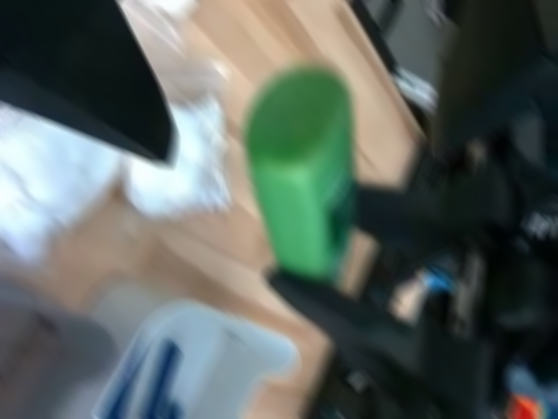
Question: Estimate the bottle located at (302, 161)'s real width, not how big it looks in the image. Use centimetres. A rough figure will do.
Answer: 3 centimetres

